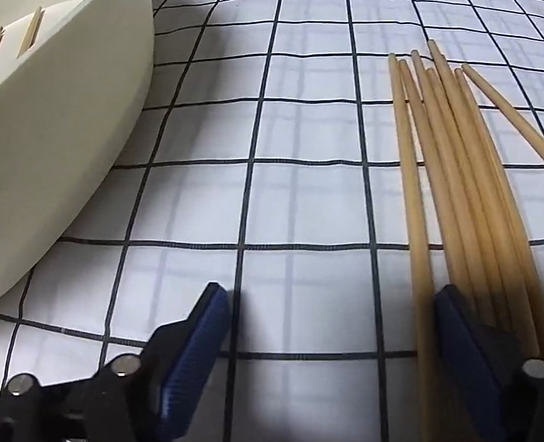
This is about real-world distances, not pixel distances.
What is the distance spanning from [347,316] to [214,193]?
71mm

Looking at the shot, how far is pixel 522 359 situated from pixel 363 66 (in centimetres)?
16.5

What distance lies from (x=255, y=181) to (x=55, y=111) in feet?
0.27

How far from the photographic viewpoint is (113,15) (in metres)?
0.12

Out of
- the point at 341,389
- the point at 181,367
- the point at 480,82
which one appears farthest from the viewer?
the point at 480,82

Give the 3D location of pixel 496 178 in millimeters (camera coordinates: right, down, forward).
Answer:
(93, -17, 141)

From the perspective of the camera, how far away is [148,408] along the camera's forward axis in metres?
0.07

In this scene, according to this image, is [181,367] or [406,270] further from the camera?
[406,270]

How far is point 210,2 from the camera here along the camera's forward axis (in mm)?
249

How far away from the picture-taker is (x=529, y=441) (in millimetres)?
49

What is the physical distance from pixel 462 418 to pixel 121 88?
0.17 meters

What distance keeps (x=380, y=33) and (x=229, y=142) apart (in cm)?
11.9

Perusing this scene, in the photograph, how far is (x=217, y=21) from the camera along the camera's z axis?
229 mm

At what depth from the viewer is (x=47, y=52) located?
9.2cm

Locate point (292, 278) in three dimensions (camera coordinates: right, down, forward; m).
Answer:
(0.007, 0.020, 0.131)

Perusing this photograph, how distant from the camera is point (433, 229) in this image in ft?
0.44

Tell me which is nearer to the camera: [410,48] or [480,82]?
[480,82]

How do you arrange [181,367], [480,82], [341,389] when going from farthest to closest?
[480,82] > [341,389] > [181,367]

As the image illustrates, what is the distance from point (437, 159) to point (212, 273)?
0.10m

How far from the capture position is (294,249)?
136mm

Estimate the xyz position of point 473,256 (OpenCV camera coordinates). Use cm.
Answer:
(7.1, 1.4, 12.3)

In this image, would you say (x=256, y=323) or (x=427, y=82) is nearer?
(x=256, y=323)

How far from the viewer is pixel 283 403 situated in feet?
0.36
